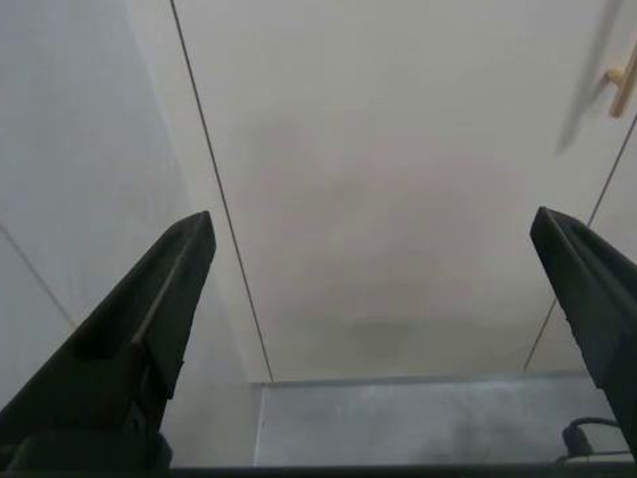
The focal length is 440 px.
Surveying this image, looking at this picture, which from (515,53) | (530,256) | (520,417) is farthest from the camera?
(520,417)

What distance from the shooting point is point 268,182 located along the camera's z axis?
0.44 m

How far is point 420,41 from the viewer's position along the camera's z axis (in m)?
0.35

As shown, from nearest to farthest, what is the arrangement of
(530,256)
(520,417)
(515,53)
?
(515,53) < (530,256) < (520,417)

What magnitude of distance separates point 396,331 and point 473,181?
0.26m

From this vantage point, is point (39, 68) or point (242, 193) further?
point (242, 193)

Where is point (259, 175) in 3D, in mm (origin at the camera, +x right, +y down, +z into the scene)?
(-58, -63, 440)

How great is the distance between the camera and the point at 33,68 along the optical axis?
24.8 cm

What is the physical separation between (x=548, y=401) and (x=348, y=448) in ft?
1.17

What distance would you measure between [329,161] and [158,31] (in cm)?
18.0

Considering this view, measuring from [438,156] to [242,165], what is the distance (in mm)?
192

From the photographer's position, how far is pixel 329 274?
53.2 centimetres

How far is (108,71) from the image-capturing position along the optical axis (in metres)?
0.32

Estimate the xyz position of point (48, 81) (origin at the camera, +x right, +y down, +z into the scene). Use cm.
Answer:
(-15.6, -9.1, 25.9)

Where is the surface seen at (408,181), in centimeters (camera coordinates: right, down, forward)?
(9.2, -5.9, 43.8)

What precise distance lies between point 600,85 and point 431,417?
0.56 m

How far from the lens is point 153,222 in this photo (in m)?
0.38

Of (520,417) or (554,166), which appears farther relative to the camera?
(520,417)

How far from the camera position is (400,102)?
0.38m

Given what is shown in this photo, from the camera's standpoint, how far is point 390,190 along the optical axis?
0.45m

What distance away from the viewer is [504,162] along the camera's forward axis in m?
0.42

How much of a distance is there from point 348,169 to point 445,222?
0.13 meters
